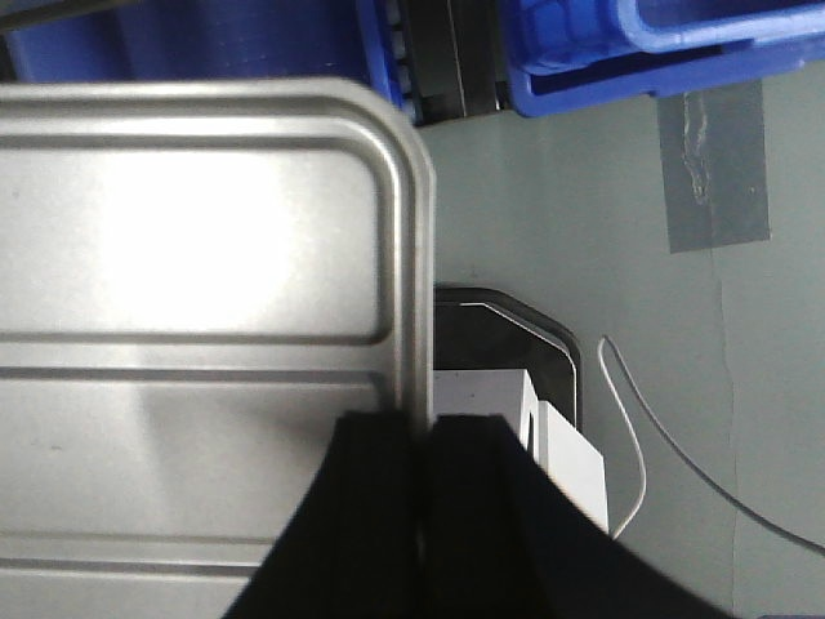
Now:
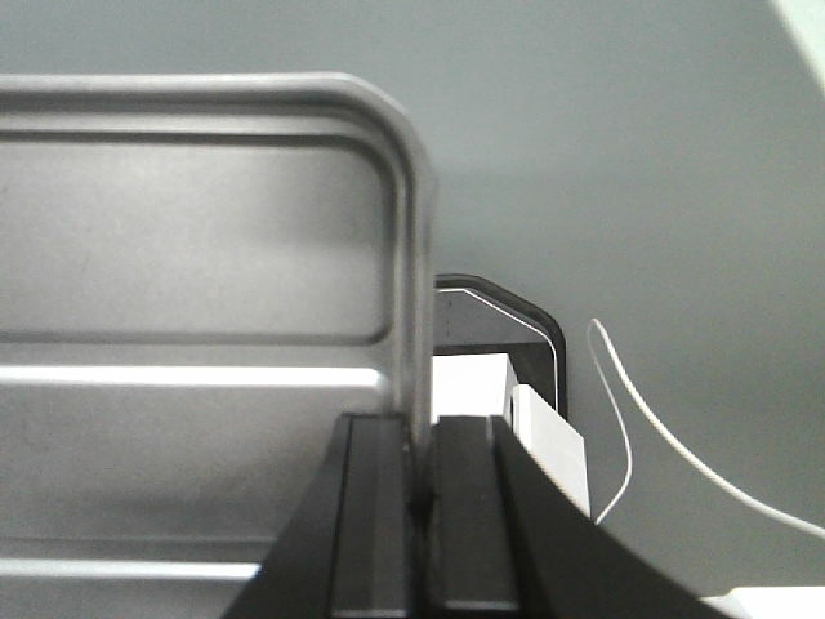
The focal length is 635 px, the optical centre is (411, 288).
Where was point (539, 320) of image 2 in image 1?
[557, 335]
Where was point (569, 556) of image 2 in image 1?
on the gripper
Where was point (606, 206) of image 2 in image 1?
[628, 223]
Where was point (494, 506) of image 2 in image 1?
on the gripper
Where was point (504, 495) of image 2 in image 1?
on the gripper
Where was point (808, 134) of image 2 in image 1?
out of view
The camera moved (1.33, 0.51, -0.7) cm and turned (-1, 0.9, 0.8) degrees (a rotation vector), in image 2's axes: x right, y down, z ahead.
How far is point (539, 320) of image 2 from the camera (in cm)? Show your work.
Match in image 1: (557, 335)
Lens distortion: small
Corrected for the turn = (557, 335) rotated by (1, -0.9, -0.8) degrees = (547, 322)
Disparity in x = 547 - 539 = 8 px, too small to triangulate
Depth by eye ≈ 95.2 cm
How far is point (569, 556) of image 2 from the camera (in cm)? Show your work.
Match in image 1: it moves with the camera, so can't triangulate
Depth by eye ≈ 7.8 cm
